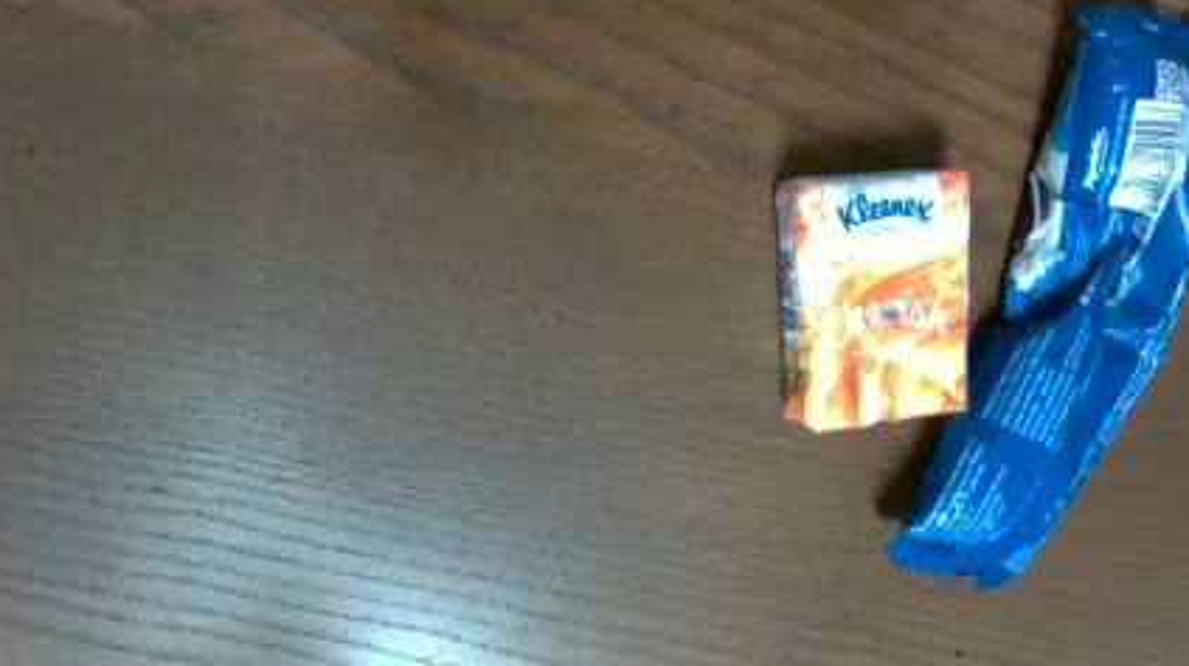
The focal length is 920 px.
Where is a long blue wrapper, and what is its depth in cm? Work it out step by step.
Location: (1131, 158)
Endpoints: (977, 586), (1181, 21)
Span in the image = √((1181 − 977)² + (586 − 21)²) = 601 px
Real span ≈ 18.9 cm
Depth = focal length × real span ÷ span in the image = 920 × 18.9 ÷ 601 = 28.9 cm
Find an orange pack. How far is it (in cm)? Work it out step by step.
Location: (872, 229)
Endpoints: (871, 176), (882, 420)
Span in the image = √((882 − 871)² + (420 − 176)²) = 244 px
Real span ≈ 7.2 cm
Depth = focal length × real span ÷ span in the image = 920 × 7.2 ÷ 244 = 27.1 cm
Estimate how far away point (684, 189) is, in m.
0.279
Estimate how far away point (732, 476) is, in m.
0.302
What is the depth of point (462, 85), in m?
0.260
